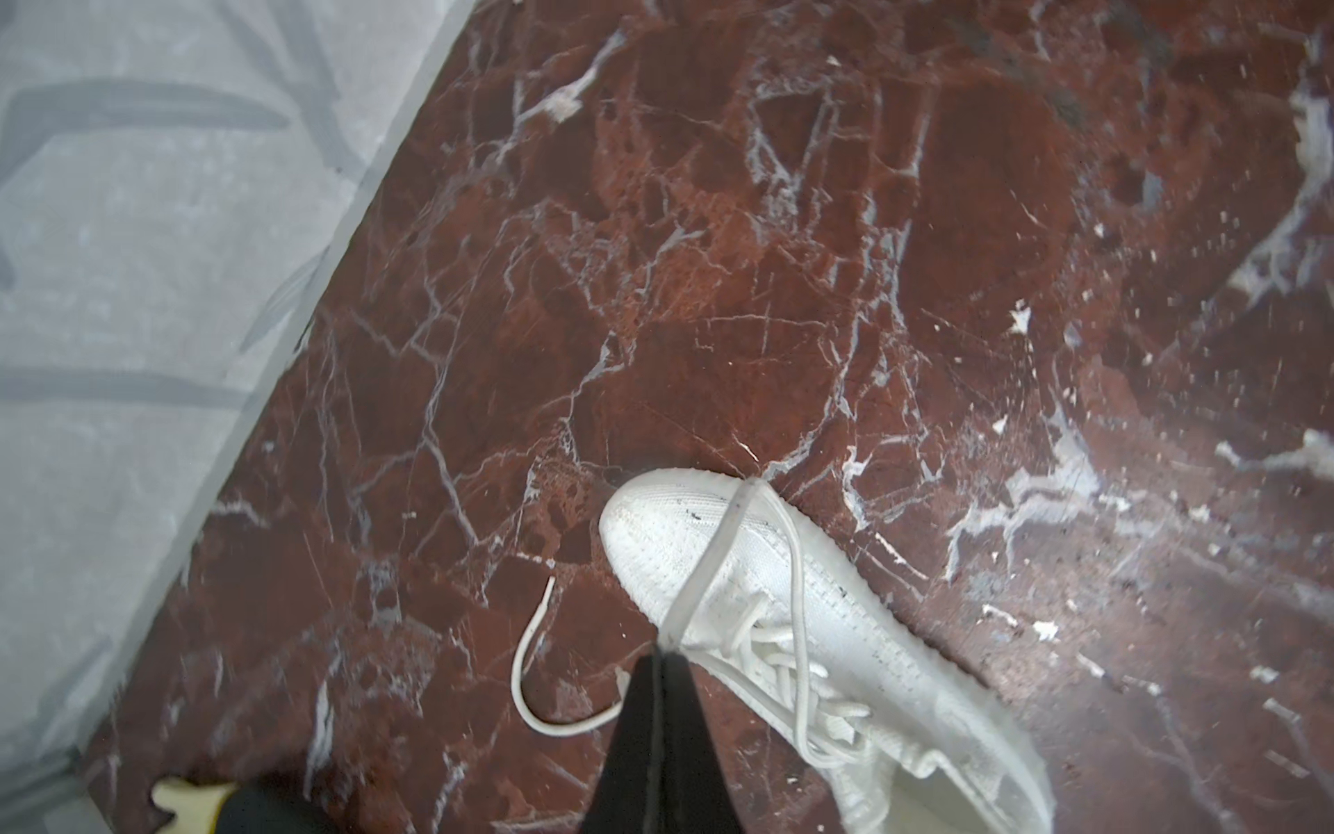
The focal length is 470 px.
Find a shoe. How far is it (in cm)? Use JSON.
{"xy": [928, 762], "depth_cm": 17.5}
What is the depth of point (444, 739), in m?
0.317
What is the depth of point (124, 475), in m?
0.358
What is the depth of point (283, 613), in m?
0.358
